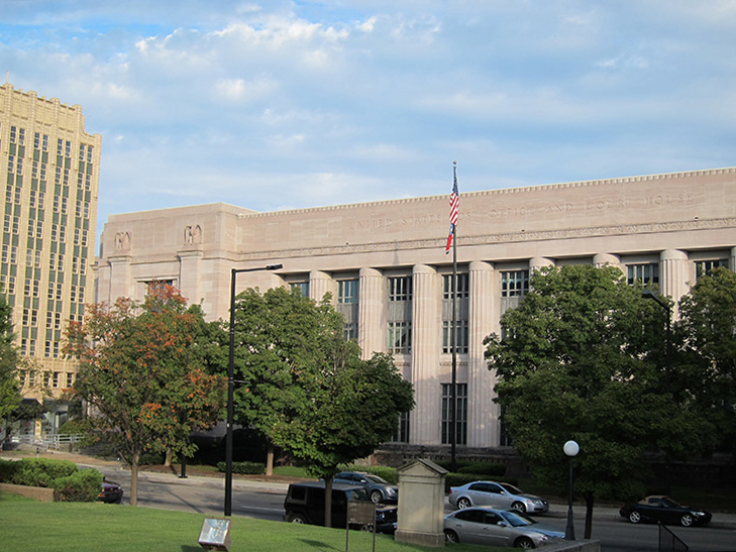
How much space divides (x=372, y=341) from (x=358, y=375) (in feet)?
116

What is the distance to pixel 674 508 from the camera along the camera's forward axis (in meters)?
39.0

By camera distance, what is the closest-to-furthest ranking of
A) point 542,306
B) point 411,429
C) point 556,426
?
1. point 556,426
2. point 542,306
3. point 411,429

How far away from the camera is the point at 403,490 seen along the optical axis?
25.0 metres

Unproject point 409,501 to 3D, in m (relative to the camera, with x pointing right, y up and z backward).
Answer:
(1.08, -5.86, -24.80)

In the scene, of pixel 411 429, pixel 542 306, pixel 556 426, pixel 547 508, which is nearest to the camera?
pixel 556 426

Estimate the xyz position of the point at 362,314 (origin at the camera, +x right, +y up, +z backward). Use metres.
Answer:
(-0.36, -2.76, -68.44)

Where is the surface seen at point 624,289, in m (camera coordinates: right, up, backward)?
(13.11, -0.67, -48.69)

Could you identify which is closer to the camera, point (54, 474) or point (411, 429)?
point (54, 474)

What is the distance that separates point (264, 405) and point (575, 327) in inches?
772

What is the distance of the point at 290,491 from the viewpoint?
107ft

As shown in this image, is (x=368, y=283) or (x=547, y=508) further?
(x=368, y=283)

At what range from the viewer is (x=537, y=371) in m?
41.1

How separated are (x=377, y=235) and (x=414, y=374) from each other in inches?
425

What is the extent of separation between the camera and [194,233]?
75868 millimetres

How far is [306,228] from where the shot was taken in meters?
72.7

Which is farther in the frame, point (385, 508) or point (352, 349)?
point (352, 349)

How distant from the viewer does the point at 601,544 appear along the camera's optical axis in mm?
31410

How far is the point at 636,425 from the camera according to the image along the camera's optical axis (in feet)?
102

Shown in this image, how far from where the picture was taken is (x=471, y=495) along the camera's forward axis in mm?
41002

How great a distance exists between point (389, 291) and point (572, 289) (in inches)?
854

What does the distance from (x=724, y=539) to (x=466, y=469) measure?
23365mm

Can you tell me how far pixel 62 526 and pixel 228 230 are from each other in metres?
51.5
